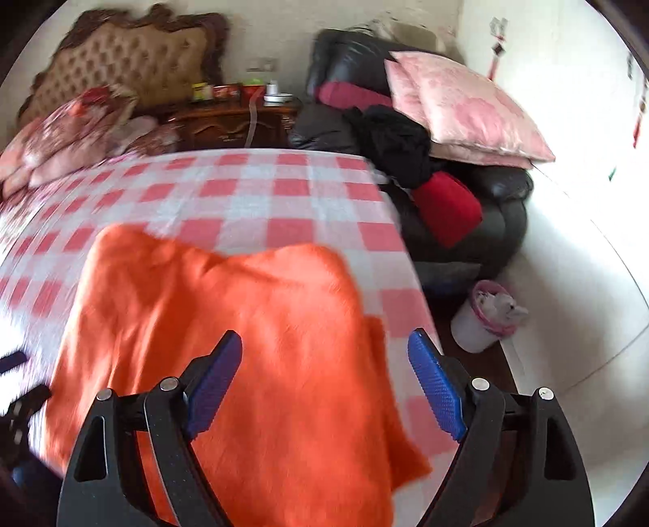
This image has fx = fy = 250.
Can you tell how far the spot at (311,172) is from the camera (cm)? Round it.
40
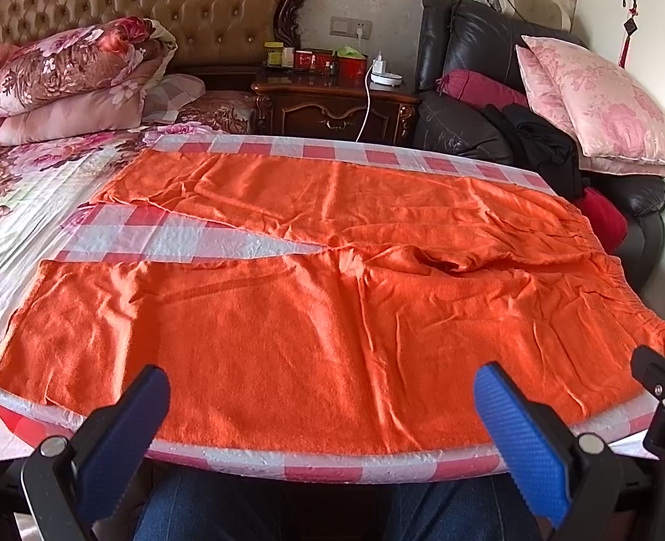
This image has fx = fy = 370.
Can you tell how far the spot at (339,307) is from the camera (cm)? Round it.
37
